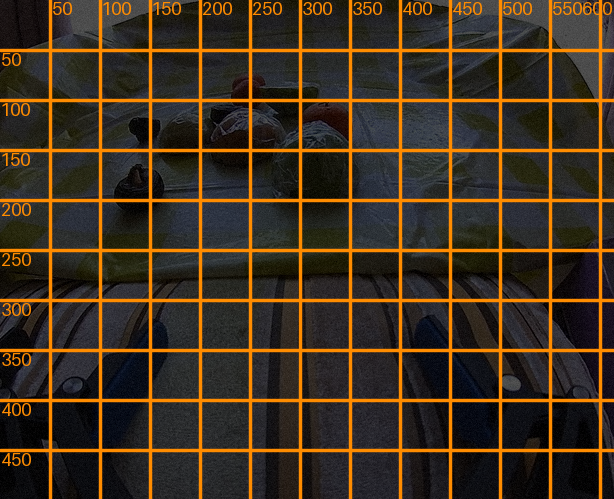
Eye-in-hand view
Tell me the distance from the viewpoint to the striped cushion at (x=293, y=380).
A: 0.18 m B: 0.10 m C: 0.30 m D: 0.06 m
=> B
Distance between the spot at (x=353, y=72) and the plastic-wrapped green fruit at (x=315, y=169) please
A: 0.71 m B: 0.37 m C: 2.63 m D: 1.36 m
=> B
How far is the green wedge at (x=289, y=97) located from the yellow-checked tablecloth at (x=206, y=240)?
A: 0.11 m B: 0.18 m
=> B
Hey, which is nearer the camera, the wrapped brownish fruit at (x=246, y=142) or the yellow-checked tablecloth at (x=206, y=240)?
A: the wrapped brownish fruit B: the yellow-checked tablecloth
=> B
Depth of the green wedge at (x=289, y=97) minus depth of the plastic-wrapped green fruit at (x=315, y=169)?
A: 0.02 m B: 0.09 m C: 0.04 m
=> B
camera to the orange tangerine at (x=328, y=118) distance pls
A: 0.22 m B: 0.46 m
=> A
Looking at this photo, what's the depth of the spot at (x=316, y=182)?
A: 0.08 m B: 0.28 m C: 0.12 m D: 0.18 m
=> D
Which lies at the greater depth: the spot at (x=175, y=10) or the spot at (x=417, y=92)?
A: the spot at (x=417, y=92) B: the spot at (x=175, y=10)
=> B
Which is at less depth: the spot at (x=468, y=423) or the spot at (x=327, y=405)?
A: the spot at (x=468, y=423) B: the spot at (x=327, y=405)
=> A
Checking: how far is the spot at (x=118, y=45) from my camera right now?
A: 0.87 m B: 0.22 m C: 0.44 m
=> C
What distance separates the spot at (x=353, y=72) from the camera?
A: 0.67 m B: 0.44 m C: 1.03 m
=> B
